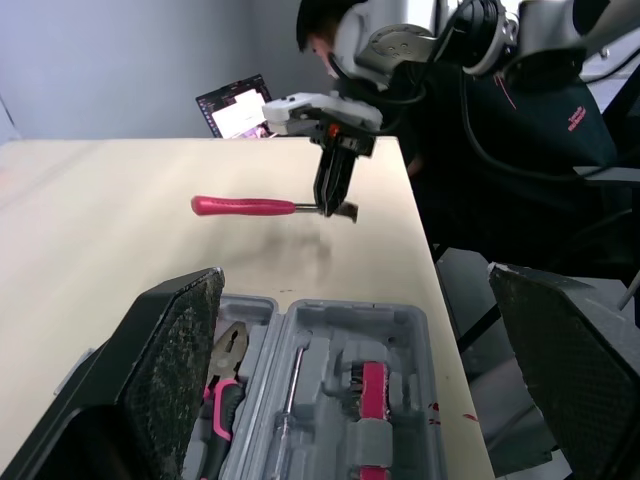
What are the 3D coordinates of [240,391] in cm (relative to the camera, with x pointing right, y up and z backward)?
(-5.8, -10.5, -27.5)

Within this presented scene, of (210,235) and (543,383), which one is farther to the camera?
(210,235)

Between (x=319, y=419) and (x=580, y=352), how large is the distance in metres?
0.23

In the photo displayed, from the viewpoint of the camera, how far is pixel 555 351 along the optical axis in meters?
0.07

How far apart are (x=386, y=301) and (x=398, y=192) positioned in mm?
218

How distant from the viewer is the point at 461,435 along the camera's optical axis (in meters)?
0.26

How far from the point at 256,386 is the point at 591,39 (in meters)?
0.35

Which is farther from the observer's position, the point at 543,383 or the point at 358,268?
the point at 358,268

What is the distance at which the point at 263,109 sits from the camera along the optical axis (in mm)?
339

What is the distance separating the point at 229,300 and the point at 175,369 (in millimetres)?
285

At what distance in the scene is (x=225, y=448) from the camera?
24.4 cm

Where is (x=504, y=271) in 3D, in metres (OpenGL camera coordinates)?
(0.044, -0.007, -0.096)

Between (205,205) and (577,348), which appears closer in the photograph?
(577,348)

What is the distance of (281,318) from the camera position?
1.083 feet

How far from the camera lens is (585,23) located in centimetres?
28.2

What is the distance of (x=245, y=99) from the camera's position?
1.07 metres

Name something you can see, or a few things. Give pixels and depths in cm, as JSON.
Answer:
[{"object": "laptop", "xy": [233, 103], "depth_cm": 103.8}]

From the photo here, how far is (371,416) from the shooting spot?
0.25m
